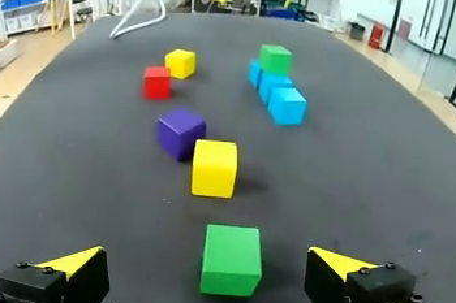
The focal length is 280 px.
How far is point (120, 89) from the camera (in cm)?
33.1
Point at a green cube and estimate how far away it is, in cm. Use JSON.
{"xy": [232, 246], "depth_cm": 13.7}
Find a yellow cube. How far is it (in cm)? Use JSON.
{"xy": [215, 158], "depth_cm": 19.1}
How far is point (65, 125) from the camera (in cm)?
26.3
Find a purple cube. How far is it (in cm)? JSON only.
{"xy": [180, 126], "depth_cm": 21.9}
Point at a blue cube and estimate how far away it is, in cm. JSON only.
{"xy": [288, 105], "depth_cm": 27.7}
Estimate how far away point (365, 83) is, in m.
0.42
